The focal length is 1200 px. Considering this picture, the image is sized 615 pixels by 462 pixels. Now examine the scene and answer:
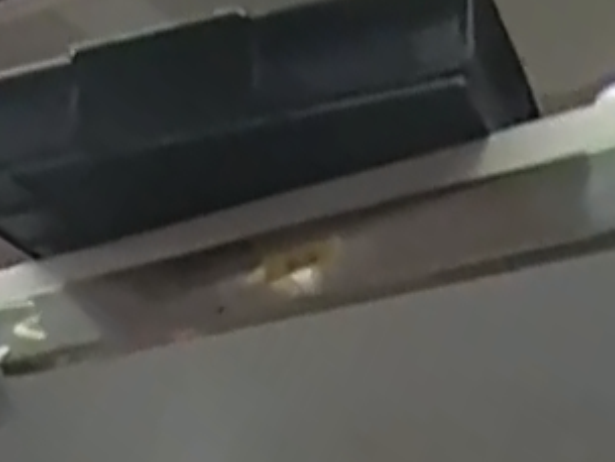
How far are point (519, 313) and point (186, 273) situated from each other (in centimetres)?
153.2

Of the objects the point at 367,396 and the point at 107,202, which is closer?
the point at 107,202

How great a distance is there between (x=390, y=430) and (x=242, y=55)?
175.0 centimetres

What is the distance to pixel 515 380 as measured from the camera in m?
2.170

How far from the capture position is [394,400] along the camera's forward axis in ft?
7.034

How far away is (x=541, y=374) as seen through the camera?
7.103 ft

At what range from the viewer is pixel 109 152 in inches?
20.87

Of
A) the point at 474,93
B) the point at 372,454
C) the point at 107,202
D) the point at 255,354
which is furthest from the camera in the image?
the point at 372,454

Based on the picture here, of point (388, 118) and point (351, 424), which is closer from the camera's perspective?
point (388, 118)

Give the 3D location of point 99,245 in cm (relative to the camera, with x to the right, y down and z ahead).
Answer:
(-10.3, 0.7, 59.4)

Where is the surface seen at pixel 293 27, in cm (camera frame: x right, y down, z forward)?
(-0.6, -8.5, 49.8)

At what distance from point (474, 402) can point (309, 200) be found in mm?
1693

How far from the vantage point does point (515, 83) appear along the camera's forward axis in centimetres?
54.1

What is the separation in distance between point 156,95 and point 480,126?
0.459ft

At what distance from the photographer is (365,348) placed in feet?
6.812

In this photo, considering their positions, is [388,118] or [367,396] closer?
[388,118]

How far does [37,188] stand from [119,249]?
52mm

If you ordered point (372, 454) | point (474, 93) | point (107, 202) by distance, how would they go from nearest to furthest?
point (474, 93), point (107, 202), point (372, 454)

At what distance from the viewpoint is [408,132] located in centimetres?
52.0

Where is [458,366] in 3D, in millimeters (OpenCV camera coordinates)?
(265, 237, 2129)

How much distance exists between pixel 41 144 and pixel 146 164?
0.050 meters

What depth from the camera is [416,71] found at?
0.487 meters

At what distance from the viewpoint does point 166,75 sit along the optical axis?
1.696 ft
